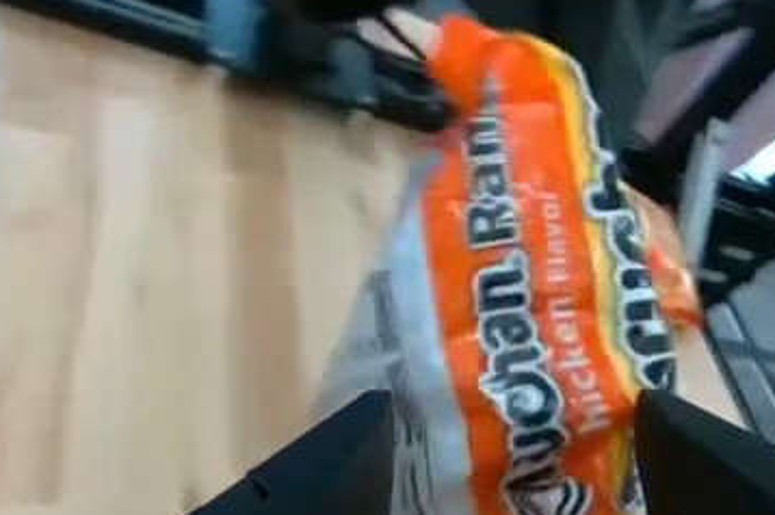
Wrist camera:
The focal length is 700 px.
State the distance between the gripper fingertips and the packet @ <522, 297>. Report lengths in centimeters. 2.0 centimeters.
